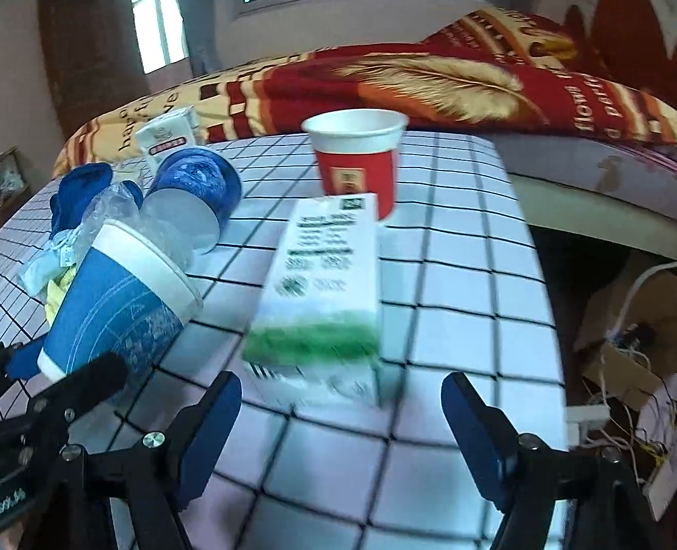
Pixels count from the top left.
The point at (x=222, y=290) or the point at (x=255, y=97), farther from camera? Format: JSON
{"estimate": "point at (x=255, y=97)"}
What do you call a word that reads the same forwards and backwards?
A palindrome
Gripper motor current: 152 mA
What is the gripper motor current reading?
The gripper motor current is 152 mA.
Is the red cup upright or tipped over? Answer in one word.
Upright
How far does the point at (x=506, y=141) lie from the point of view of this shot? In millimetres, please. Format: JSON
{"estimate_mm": 418}
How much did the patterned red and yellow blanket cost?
Can't tell from the photo.
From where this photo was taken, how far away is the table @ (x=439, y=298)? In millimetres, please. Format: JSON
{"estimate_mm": 175}
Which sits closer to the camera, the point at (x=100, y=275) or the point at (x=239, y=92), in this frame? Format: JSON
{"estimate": "point at (x=100, y=275)"}
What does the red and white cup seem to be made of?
It seems to be made of paper.
